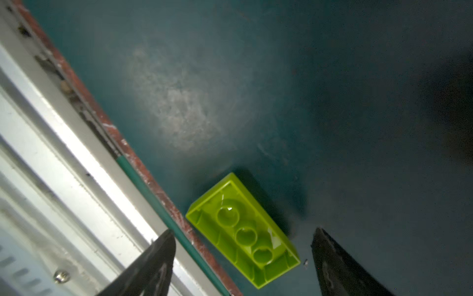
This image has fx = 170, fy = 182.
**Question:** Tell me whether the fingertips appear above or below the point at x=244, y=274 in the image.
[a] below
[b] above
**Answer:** [b]

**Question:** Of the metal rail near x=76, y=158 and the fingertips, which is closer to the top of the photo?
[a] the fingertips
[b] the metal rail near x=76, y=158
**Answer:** [b]

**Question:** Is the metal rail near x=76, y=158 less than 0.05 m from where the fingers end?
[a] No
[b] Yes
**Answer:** [a]

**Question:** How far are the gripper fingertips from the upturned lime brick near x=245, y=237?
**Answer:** 4 mm

